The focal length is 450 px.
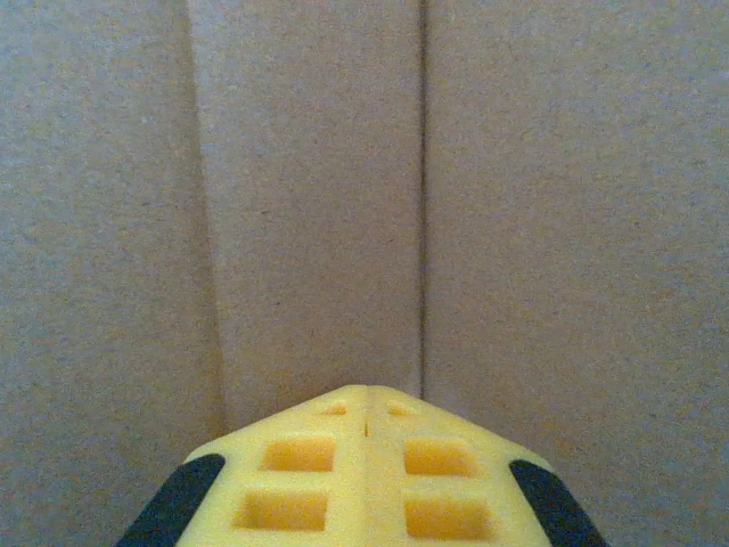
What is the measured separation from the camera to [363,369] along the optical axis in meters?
0.094

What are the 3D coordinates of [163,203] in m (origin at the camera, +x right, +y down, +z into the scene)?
(-0.033, -0.011, 0.074)

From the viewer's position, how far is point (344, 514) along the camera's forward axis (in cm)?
5.2

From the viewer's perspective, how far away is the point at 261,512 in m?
0.059

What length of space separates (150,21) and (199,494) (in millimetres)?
70

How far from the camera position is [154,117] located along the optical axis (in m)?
0.072

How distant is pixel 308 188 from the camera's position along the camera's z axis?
0.083 meters

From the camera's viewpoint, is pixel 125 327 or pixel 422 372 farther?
pixel 422 372

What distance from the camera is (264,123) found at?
0.078 m

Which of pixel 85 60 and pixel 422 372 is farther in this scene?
pixel 422 372

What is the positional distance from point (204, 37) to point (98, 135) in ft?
0.076

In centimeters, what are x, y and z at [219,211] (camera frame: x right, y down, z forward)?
(-2.5, -1.1, 7.8)

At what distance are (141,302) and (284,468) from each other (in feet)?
0.120

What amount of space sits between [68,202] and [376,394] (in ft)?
0.201

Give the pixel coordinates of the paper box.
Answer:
(548, 206)

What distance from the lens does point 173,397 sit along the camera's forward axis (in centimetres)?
8.1

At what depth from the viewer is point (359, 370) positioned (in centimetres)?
9.4
